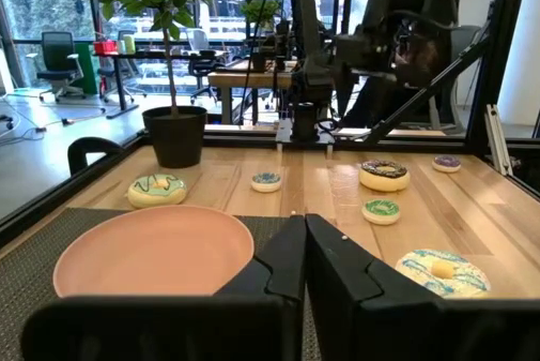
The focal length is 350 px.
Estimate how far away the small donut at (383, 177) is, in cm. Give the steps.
Real size ≈ 7.7 cm
Edge pixels: (359, 176), (409, 176)
Size in pixels = 409 − 359 = 50 px
Distance from the camera = focal length × real size / size in pixels = 350 × 7.7 / 50 = 53.9 cm
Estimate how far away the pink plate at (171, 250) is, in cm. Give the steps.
Real size ≈ 19.5 cm
Edge pixels: (63, 251), (254, 249)
Size in pixels = √((254 − 63)² + (251 − 249)²) = 191 px
Distance from the camera = focal length × real size / size in pixels = 350 × 19.5 / 191 = 35.7 cm
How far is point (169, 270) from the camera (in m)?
0.358
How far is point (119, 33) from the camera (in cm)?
411.3
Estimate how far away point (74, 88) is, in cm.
444.5
